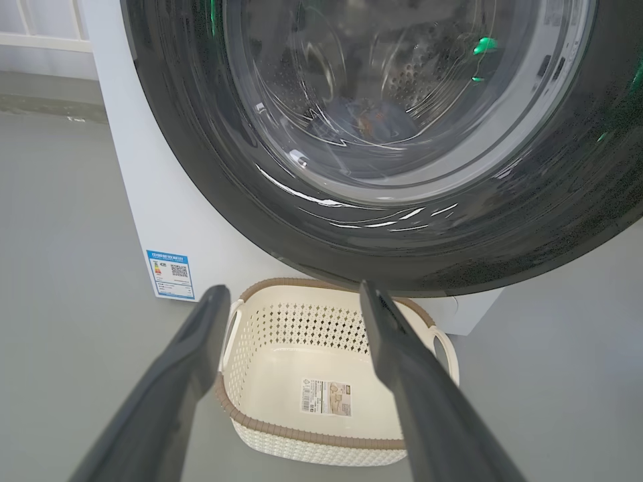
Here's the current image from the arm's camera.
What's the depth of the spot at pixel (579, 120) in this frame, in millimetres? Roughly 312 millimetres from the viewpoint.
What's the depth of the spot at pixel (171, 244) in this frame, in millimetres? Roughly 485 millimetres from the viewpoint.
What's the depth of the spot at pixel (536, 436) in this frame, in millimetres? Roughly 497 millimetres from the viewpoint.
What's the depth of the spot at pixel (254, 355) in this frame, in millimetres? Roughly 522 millimetres from the viewpoint.
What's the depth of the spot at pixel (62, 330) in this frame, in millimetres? Roughly 513 millimetres from the viewpoint.
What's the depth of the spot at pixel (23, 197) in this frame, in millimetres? Roughly 732 millimetres from the viewpoint.
